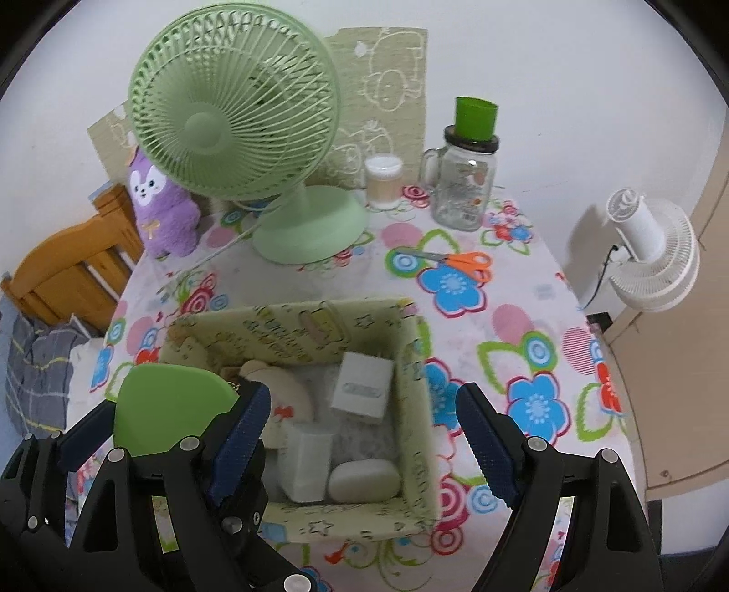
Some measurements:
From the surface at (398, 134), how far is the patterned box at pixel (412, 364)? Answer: 0.386 m
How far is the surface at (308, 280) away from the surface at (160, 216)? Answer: 0.272 m
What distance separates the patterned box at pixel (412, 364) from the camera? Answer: 0.169 m
